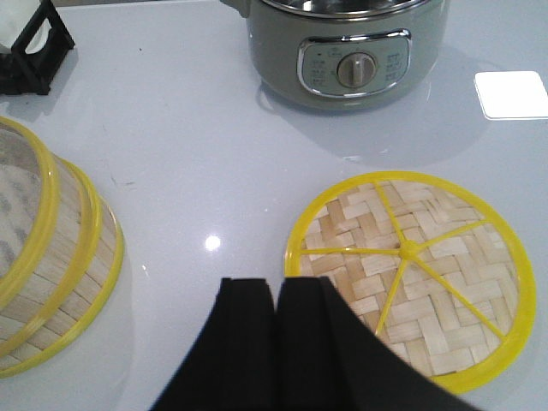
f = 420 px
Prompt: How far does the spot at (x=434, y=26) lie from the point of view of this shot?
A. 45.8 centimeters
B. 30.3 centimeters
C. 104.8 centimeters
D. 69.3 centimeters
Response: A. 45.8 centimeters

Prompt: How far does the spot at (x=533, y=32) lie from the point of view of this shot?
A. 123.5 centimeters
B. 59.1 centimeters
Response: B. 59.1 centimeters

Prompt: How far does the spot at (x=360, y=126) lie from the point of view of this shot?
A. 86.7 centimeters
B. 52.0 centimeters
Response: B. 52.0 centimeters

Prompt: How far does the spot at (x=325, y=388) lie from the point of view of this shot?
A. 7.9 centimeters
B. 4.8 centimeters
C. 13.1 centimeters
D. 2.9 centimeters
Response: A. 7.9 centimeters

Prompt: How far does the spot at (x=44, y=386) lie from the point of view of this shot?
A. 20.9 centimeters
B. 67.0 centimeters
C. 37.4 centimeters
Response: C. 37.4 centimeters

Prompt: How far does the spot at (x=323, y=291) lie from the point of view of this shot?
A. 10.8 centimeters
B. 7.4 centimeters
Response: A. 10.8 centimeters

